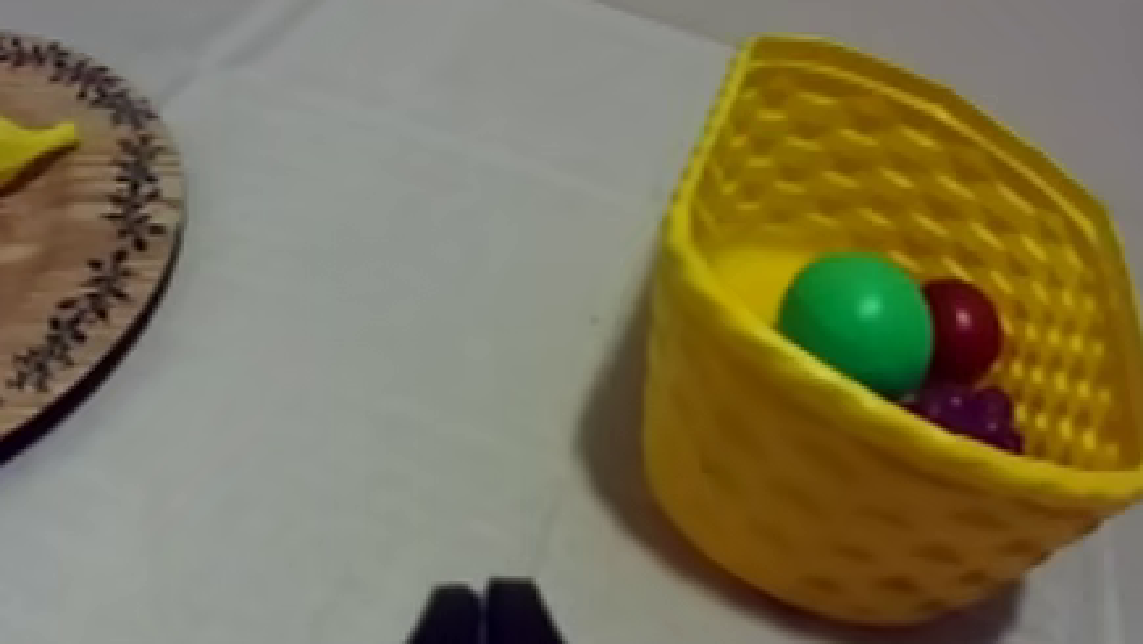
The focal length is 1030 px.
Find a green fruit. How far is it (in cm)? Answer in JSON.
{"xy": [852, 314], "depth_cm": 36.7}
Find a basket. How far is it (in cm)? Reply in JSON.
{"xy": [876, 516], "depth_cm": 27.0}
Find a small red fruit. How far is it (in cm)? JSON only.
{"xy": [963, 314], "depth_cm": 40.1}
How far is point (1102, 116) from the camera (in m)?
0.57
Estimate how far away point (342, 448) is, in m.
0.33
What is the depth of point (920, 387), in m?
0.41
